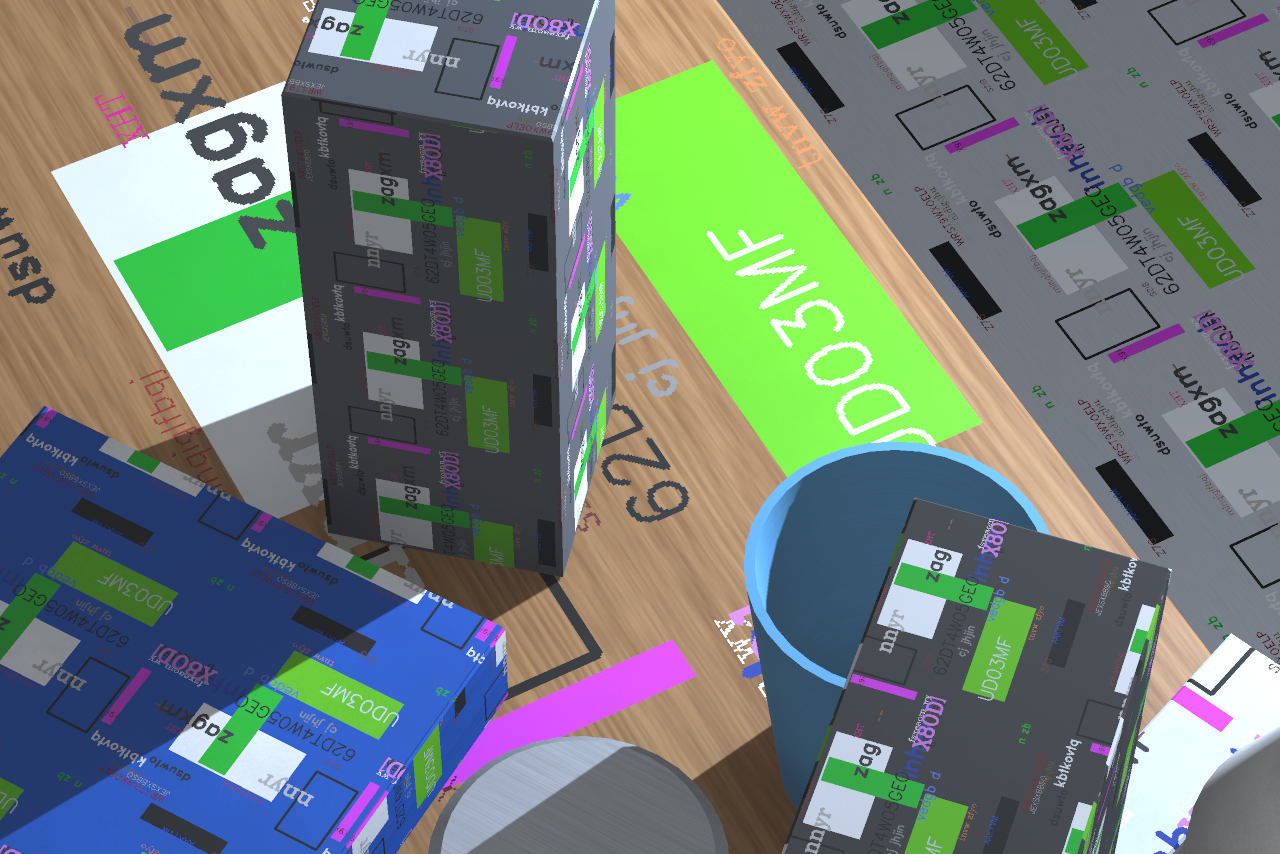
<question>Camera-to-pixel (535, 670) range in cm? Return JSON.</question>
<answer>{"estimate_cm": 114}</answer>
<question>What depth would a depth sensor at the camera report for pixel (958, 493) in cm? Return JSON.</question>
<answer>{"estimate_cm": 107}</answer>
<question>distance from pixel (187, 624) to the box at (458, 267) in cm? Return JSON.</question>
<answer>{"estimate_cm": 14}</answer>
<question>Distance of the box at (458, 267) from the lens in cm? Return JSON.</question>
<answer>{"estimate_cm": 105}</answer>
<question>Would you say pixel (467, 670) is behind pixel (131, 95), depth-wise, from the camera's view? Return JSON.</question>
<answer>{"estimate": false}</answer>
